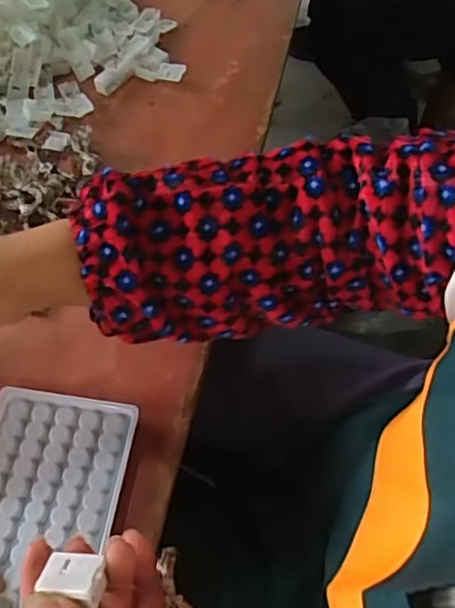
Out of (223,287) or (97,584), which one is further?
(223,287)

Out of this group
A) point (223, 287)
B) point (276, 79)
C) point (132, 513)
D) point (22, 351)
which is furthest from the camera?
point (276, 79)

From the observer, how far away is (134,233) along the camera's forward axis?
1.027ft

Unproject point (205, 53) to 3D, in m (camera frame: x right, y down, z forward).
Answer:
(-0.022, -0.259, 0.591)

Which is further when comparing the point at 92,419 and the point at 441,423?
the point at 92,419

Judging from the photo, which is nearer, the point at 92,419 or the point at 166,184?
the point at 166,184

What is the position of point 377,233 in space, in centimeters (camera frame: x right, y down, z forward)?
(8.0, -3.9, 32.4)

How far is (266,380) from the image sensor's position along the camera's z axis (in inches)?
19.00

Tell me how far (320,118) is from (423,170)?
46.65 inches

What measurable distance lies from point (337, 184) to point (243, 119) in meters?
0.251

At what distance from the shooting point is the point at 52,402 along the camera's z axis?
1.275ft

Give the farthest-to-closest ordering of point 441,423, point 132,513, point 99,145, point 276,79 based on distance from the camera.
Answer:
point 276,79, point 99,145, point 132,513, point 441,423

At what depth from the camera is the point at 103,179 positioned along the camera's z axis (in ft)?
1.055

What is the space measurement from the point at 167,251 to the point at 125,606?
171mm

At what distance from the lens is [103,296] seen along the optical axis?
1.051 feet

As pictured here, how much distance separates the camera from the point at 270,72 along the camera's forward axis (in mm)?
595

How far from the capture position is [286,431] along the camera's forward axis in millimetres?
465

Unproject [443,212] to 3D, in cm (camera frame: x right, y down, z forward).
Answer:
(10.6, -4.6, 29.8)

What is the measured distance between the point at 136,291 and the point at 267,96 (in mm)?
339

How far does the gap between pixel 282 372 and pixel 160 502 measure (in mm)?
161

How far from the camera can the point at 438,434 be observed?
29.3 cm

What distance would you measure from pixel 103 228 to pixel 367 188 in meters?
0.142

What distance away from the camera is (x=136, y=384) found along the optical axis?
405 mm
